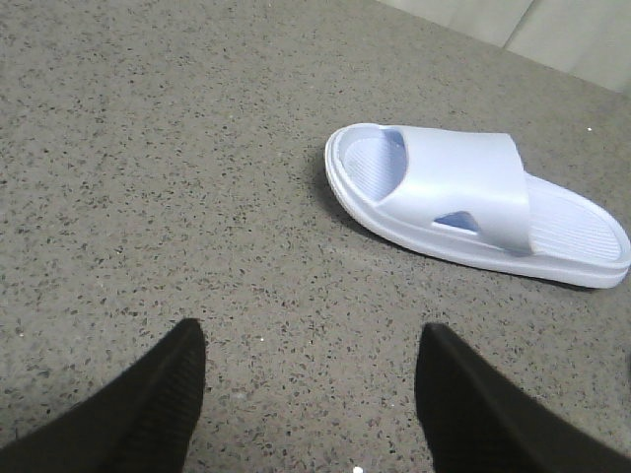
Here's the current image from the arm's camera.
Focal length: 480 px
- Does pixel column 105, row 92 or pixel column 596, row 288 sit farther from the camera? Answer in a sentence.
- Comparing pixel column 596, row 288 and pixel column 105, row 92, the more distant object is pixel column 596, row 288.
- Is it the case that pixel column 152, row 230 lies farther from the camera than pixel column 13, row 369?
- Yes.
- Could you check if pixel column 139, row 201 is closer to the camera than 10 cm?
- No.
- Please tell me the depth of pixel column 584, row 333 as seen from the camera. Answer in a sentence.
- In camera coordinates, pixel column 584, row 333 has a depth of 32.8 cm.
